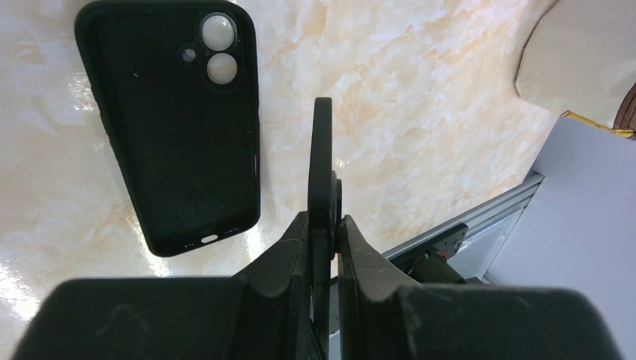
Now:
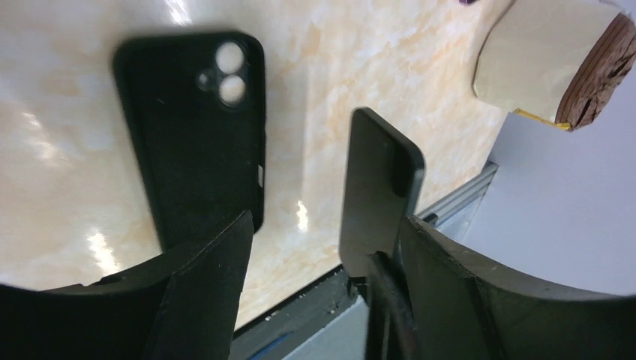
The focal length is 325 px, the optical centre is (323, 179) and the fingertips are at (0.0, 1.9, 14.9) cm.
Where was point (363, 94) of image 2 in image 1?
[379, 84]
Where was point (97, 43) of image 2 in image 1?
[59, 4]
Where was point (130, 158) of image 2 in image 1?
[106, 136]
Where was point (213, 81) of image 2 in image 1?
[199, 57]
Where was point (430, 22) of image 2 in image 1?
[463, 5]
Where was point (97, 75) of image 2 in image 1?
[63, 42]
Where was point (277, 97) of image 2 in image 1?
[274, 81]
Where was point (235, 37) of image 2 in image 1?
[222, 9]
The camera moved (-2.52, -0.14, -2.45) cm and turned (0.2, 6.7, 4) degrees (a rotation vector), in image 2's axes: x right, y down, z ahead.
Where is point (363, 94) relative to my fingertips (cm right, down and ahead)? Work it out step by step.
In image 1: (379, 84)
Lens distortion: small
Without the rotation = (379, 84) rotated by (-0.2, -6.7, -4) degrees = (334, 84)
Parallax in x = 334 − 363 = -29 px
Pixels from centre = 334 − 323 = 11 px
Depth = (focal length × move right − pixels from centre × move ahead) ÷ parallax = (325 × (-2.52) − 11 × (-2.45)) ÷ (-29) = (-819 − (-26.95)) ÷ (-29) = -792.05 ÷ (-29) = 27.3 cm
Right of the camera = (x − centre x) × depth ÷ focal length = (363 − 323) × 27.3 ÷ 325 = 3.4 cm
Down from the camera = (y − centre y) × depth ÷ focal length = (94 − 179) × 27.3 ÷ 325 = -7.1 cm
Offset = (right, down, depth) − fingertips = (3.4, -7.1, 27.3) − (0.0, 1.9, 14.9) = (3.4, -9.0, 12.4) cm
Would closing now pinch that exact spot? no
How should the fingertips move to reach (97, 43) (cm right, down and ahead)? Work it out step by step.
In image 1: (59, 4)
Lens distortion: small
Without the rotation = (59, 4) rotated by (-0.2, -6.7, -4) degrees = (-24, 8)
Parallax in x = -24 − 97 = -121 px
Pixels from centre = -24 − 323 = -347 px
Depth = (focal length × move right − pixels from centre × move ahead) ÷ parallax = (325 × (-2.52) − (-347) × (-2.45)) ÷ (-121) = (-819 − 850.15) ÷ (-121) = -1669.15 ÷ (-121) = 13.8 cm
Right of the camera ≈ -9.7 cm
Down from the camera ≈ -5.9 cm
Offset = (right, down, depth) − fingertips = (-9.7, -5.9, 13.8) − (0.0, 1.9, 14.9) = (-9.7, -7.8, -1.1) cm
Would closing now pinch that exact spot? no
